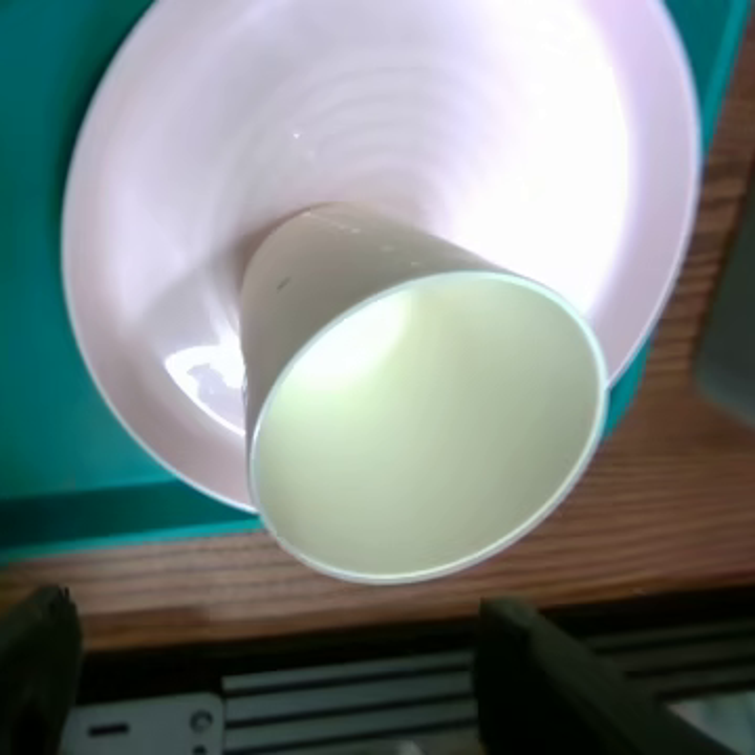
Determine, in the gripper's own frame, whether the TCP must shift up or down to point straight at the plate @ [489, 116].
up
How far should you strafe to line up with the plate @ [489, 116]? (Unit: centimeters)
right: 6.2cm
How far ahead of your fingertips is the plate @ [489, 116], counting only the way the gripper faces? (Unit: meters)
about 0.140m
